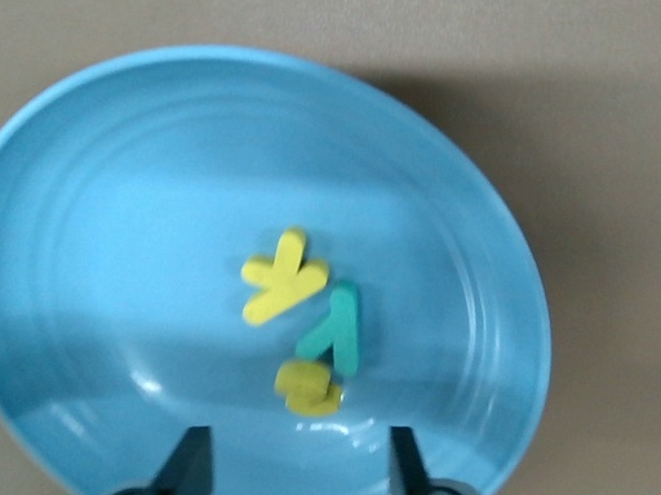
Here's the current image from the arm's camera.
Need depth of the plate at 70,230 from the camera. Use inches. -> 6.6 in
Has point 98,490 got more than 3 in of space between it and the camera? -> yes
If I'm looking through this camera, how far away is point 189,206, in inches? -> 6.5 in
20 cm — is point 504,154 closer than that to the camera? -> yes
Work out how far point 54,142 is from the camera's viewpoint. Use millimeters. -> 149 mm
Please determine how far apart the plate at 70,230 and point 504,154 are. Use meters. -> 0.144 m
